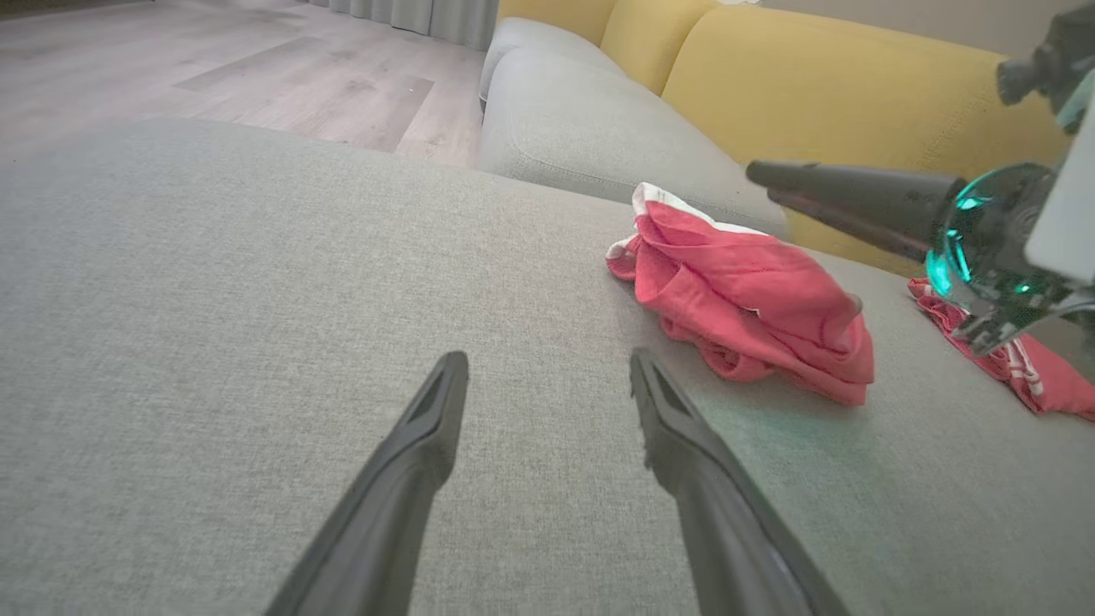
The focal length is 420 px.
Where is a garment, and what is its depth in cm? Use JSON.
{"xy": [753, 300], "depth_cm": 24.0}
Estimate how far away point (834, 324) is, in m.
0.235
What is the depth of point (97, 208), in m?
0.239
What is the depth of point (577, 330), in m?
0.256
